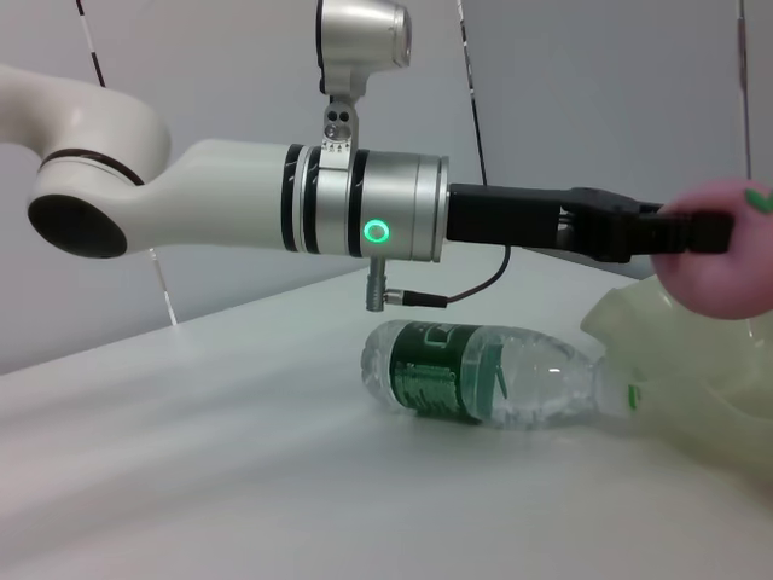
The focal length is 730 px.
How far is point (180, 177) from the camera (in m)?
0.370
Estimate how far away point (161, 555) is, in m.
0.401
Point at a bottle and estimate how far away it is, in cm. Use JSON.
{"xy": [503, 377], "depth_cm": 43.7}
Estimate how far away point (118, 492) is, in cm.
47.5
